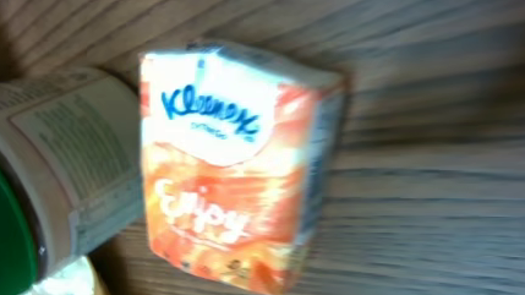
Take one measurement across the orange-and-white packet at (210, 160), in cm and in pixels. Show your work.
Physical size ≈ 5.4 cm
Opposite edges: (142, 146), (322, 184)
Size in pixels = √((322 − 142)² + (184 − 146)²) = 184 px
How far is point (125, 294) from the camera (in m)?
0.218
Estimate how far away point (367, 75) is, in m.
0.108
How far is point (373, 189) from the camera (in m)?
0.121
